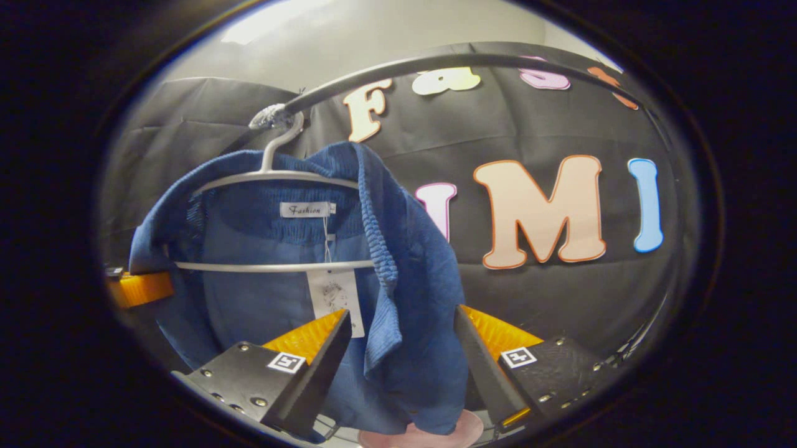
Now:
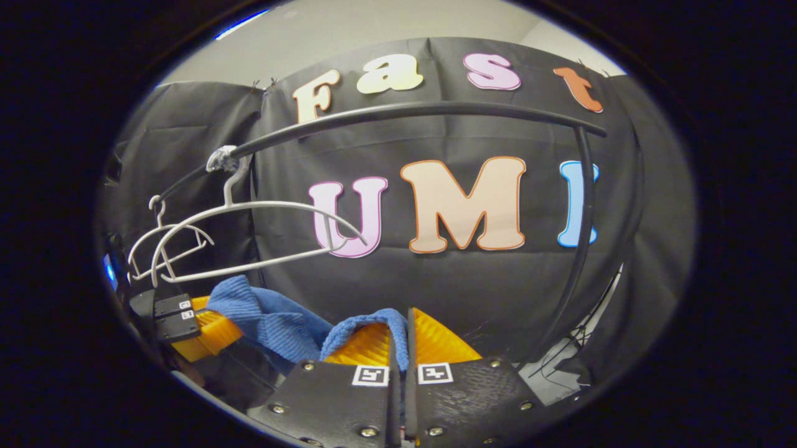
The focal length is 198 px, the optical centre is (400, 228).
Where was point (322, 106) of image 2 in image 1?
[377, 110]
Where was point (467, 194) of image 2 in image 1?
[548, 197]
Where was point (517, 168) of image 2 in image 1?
[593, 167]
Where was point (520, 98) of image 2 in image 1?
[575, 97]
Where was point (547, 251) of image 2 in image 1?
[624, 259]
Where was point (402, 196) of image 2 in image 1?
[473, 204]
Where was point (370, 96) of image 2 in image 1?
[429, 98]
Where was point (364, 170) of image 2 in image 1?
[429, 176]
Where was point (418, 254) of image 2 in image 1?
[493, 270]
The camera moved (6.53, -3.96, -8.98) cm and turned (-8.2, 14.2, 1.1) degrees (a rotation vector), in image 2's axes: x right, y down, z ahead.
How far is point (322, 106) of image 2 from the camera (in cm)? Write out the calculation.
Match in image 1: (377, 110)
Lens distortion: too large to triangulate
Depth ≈ 60.3 cm
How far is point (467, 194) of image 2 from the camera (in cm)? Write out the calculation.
Match in image 1: (548, 197)
Lens distortion: too large to triangulate
Depth ≈ 53.4 cm
